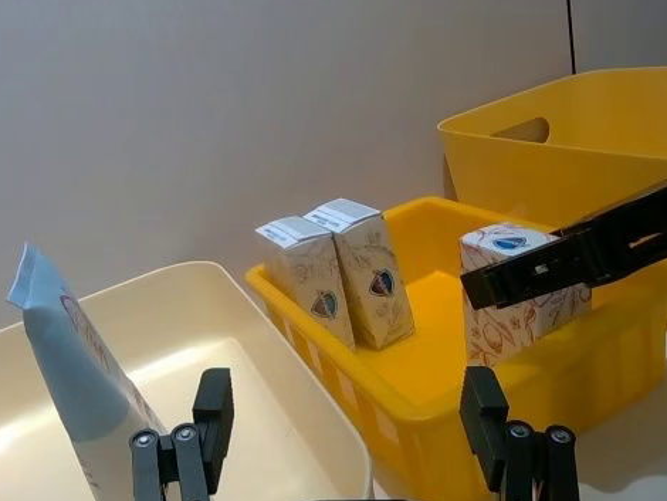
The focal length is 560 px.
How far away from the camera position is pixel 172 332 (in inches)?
18.64

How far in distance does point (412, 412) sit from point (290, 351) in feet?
0.27

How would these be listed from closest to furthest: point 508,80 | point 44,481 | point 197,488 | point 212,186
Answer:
point 197,488 < point 44,481 < point 212,186 < point 508,80

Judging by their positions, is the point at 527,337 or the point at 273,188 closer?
the point at 527,337

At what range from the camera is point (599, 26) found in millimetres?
584

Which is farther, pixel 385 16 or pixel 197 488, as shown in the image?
pixel 385 16

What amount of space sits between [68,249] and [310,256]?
7.96 inches

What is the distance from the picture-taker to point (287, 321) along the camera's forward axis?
0.36 m

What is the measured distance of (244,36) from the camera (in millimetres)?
450

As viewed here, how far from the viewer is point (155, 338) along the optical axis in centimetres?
47.0

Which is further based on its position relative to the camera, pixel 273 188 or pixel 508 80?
pixel 508 80

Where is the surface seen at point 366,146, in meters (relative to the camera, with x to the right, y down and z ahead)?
(0.030, -0.094, 0.515)

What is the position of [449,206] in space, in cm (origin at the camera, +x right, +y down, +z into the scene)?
(9.4, -3.5, 45.8)

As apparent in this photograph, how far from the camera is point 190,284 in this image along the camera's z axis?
46.7 centimetres

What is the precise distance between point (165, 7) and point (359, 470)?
0.36m

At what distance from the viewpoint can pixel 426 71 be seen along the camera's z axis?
0.52m

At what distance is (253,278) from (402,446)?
20.6 centimetres

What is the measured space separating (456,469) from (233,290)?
216mm

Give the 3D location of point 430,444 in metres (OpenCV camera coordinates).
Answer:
(0.042, 0.085, 0.239)

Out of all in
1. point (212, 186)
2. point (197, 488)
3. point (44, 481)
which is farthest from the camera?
point (212, 186)

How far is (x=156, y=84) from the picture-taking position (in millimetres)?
433

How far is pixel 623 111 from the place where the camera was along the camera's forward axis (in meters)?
0.56

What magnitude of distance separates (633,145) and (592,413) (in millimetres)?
363
